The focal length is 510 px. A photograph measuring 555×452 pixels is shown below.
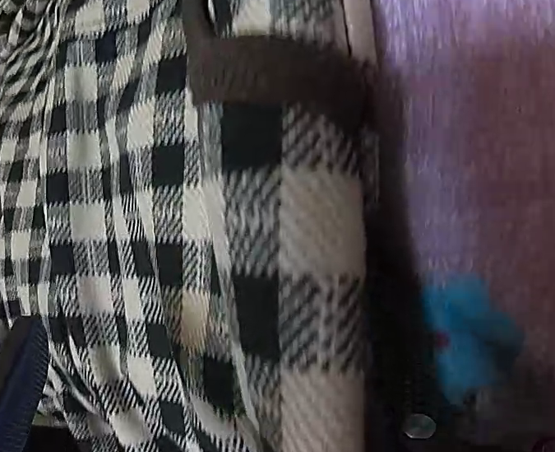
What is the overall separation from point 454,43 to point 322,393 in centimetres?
6.1

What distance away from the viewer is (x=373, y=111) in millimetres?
93

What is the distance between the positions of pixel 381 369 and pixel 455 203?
0.033 m

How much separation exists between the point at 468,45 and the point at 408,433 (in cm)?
6.5

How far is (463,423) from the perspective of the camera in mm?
78

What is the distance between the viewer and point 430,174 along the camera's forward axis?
0.084 metres

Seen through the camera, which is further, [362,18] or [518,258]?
[362,18]

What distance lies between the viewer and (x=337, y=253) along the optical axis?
0.080m

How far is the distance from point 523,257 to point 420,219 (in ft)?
0.068

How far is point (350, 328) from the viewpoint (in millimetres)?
79

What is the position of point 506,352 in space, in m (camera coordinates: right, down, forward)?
(0.037, 0.020, 0.073)

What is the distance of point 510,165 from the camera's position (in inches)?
2.87

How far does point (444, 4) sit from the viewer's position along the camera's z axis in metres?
0.080

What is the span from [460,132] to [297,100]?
0.028 m

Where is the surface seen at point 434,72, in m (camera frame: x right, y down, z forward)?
(0.028, -0.026, 0.083)

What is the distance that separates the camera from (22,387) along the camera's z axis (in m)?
0.088

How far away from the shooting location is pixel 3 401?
79 mm

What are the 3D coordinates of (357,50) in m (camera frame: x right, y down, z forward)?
(0.016, -0.032, 0.091)
